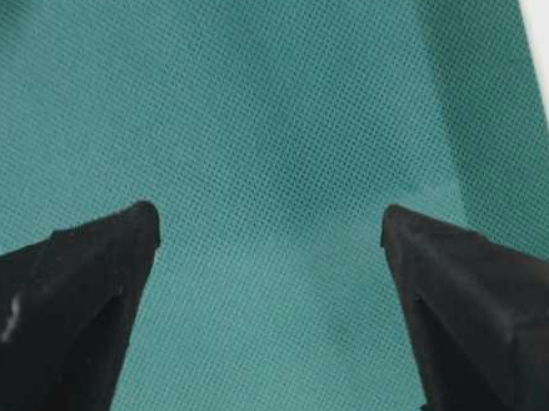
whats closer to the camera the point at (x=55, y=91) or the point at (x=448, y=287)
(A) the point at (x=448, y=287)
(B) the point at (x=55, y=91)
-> A
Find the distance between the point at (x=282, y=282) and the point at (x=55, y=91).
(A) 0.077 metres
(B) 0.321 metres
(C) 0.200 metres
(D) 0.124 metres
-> A
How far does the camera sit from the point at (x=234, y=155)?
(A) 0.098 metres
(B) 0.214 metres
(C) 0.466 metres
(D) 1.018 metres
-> B
